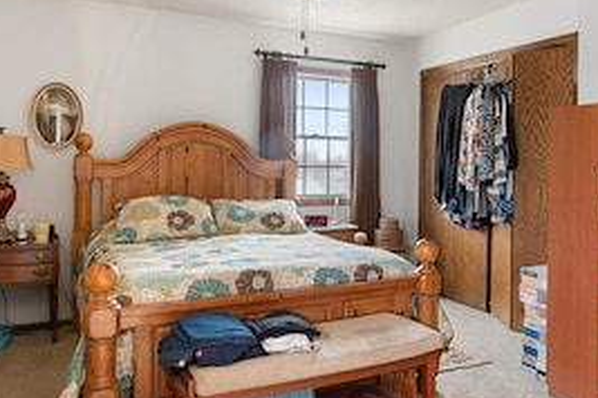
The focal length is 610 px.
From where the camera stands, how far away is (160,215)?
4602mm

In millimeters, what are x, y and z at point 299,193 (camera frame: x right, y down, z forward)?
(53, -60, 5819)

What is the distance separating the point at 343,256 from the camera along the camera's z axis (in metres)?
3.38

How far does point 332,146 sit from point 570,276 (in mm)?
3211

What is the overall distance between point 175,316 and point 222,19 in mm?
3200

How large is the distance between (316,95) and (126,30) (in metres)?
1.71

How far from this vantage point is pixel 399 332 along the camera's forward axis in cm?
283

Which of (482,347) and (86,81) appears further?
(86,81)

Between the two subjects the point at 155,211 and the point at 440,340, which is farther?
the point at 155,211

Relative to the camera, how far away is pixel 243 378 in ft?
8.12

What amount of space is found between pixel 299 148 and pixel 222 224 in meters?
1.41

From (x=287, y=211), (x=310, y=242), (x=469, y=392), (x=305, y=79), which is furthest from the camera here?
(x=305, y=79)

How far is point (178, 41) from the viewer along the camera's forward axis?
17.2ft

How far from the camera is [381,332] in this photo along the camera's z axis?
2.84 m

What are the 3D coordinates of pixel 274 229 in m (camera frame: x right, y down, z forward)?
(-0.14, 0.22, 4.71)

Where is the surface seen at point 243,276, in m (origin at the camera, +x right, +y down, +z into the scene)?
(-0.23, 0.36, 3.01)

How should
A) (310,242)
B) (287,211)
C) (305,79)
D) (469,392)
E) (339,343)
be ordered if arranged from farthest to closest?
(305,79) → (287,211) → (310,242) → (469,392) → (339,343)

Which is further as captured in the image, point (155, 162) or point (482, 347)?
point (155, 162)

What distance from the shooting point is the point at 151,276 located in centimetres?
295

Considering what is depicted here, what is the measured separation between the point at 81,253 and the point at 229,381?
2.57 meters

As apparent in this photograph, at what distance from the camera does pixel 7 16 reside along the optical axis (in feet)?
16.0

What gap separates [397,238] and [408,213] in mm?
509

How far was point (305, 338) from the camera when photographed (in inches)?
103
